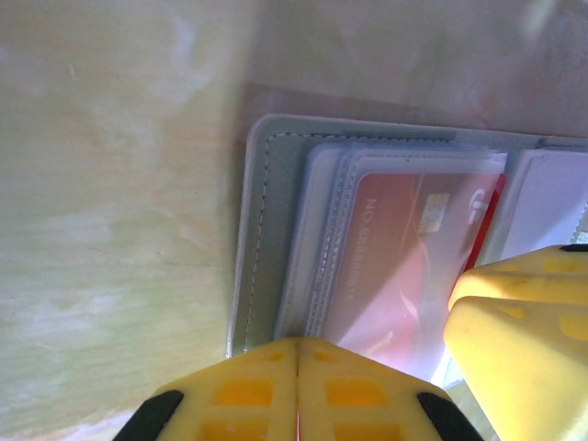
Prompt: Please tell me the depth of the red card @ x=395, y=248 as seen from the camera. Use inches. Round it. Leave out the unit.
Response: 4

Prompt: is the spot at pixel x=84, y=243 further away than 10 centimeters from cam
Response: Nope

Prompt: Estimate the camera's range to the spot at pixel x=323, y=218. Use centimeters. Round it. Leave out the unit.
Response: 8

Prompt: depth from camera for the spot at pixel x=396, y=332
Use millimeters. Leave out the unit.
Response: 108

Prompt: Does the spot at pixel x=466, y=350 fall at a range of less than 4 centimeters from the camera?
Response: Nope

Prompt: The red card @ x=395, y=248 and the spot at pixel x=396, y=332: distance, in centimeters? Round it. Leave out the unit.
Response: 3

